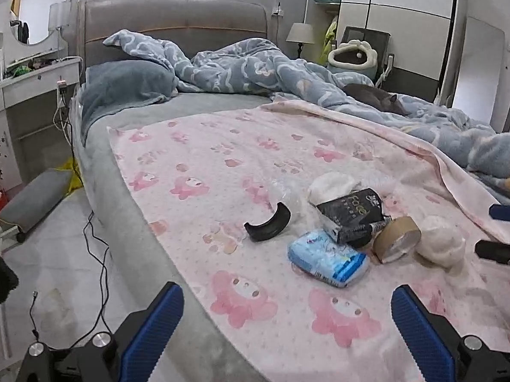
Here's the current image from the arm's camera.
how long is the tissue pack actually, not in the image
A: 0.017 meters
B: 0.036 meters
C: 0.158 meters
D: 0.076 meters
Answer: D
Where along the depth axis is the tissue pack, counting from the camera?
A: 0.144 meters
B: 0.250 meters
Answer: B
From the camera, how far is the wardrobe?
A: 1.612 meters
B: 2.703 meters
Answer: A
